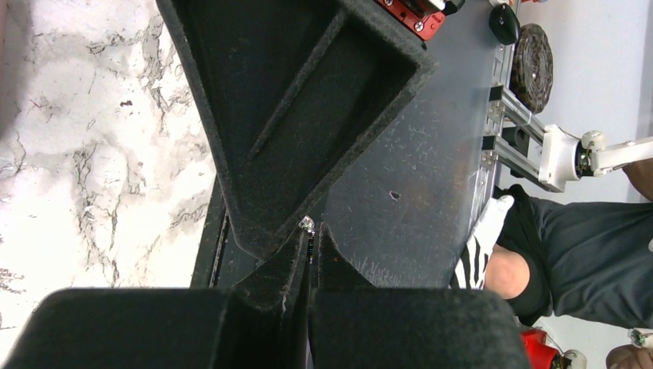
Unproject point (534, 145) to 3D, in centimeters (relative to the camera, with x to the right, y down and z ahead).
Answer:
(55.2, -11.6, 89.0)

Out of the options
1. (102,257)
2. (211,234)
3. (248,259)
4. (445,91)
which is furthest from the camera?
(445,91)

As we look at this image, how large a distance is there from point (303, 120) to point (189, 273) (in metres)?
0.290

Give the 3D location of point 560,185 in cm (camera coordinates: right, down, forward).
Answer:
(63.5, -0.8, 90.6)

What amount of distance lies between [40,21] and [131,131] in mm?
97

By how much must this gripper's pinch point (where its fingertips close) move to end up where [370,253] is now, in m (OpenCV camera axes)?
(0.069, 0.078, 0.350)

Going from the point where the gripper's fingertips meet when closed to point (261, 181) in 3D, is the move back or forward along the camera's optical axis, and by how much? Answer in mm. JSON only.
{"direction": "back", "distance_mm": 46}

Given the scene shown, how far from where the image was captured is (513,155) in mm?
766

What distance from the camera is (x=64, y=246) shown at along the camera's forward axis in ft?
0.871

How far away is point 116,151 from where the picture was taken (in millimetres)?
286

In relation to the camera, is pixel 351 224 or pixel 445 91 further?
pixel 445 91

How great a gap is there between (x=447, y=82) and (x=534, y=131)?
408 millimetres

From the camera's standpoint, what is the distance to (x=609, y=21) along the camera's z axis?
1906 millimetres

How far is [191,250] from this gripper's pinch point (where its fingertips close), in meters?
0.227

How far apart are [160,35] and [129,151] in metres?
0.111

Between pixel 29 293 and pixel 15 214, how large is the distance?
6.2 cm

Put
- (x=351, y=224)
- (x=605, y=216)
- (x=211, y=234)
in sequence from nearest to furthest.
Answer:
(x=211, y=234), (x=351, y=224), (x=605, y=216)

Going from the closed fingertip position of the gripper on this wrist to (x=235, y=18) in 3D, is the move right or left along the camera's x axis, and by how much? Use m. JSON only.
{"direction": "left", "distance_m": 0.017}

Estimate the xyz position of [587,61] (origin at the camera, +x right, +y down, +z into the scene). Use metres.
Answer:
(1.536, -0.755, 1.960)

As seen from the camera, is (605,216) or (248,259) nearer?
(248,259)

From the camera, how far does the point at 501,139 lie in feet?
2.378

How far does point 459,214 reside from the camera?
66.1 centimetres

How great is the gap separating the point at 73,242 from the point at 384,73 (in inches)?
11.77

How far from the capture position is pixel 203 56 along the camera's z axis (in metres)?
0.089

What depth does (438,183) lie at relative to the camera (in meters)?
0.608

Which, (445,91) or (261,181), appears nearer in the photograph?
(261,181)

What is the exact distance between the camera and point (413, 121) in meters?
0.551
